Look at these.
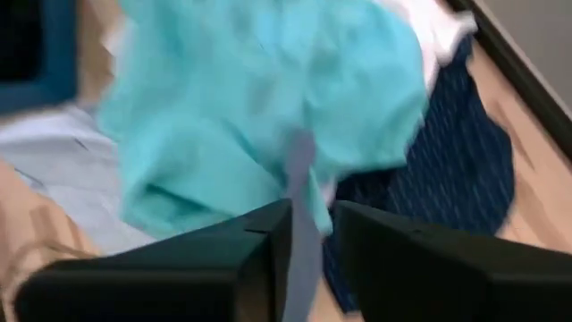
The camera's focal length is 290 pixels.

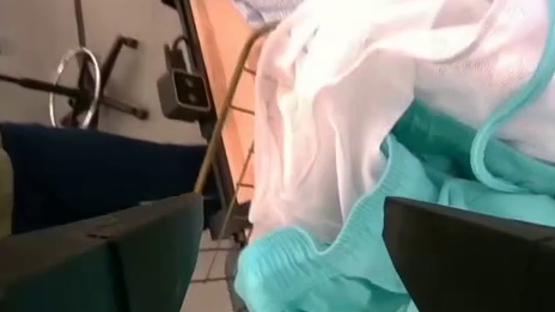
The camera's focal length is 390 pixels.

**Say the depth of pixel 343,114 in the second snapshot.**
The depth is 0.185m.

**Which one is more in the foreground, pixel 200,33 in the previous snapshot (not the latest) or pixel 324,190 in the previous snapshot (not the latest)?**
That would be pixel 200,33 in the previous snapshot (not the latest).

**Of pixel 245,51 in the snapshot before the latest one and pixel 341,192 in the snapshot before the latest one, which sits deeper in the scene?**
Pixel 341,192 in the snapshot before the latest one is further away.

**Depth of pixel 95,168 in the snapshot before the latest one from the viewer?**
0.333m, roughly.

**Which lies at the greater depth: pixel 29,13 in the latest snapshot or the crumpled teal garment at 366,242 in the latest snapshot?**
Pixel 29,13 in the latest snapshot.

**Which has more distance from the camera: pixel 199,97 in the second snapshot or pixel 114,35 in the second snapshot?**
It's pixel 114,35 in the second snapshot.

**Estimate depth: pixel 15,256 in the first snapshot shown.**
I'd estimate 0.368m.

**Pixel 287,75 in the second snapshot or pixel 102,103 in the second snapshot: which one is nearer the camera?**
Pixel 287,75 in the second snapshot is closer to the camera.

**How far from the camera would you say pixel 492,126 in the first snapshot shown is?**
0.356m or so.

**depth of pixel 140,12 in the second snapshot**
Roughly 1.881m.

